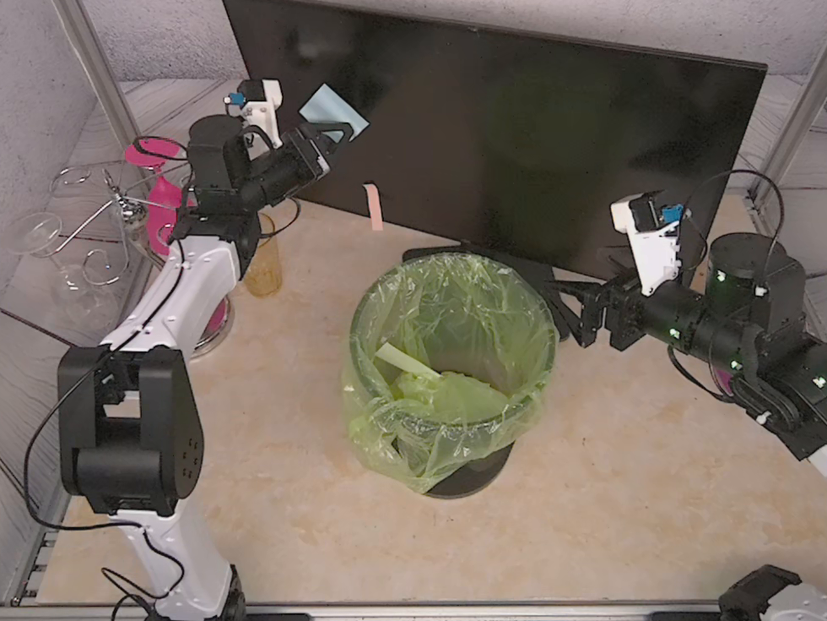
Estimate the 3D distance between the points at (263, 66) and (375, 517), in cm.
61.8
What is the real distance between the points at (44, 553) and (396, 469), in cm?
51.2
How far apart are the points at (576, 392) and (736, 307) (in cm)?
48.7
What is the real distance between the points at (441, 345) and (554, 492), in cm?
25.2
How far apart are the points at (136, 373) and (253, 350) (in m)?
0.507
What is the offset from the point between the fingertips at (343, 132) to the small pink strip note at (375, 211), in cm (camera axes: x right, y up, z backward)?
3.7, -10.2, -8.1
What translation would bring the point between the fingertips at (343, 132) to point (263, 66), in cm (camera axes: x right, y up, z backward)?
-10.6, 8.6, 0.5
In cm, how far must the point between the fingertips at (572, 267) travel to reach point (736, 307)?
20.0
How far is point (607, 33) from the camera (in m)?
1.009
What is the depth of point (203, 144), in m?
0.670
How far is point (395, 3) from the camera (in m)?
0.974
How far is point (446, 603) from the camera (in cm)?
78.5
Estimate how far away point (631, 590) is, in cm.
79.2
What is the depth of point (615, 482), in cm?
87.8
